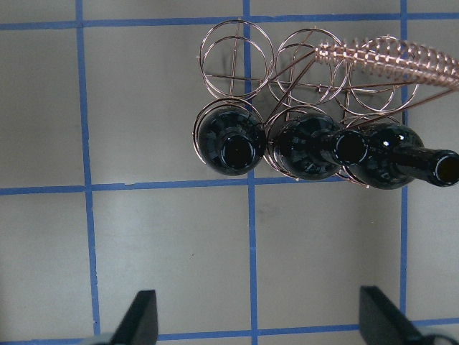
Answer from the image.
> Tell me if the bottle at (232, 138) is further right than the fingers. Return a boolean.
False
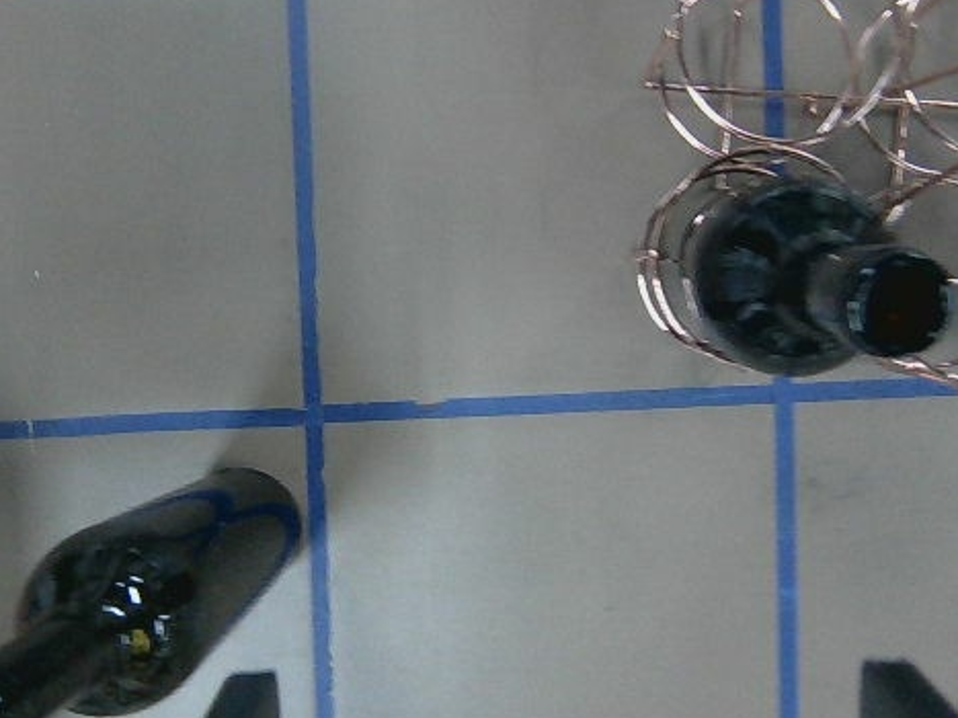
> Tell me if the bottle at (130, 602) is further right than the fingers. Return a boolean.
False
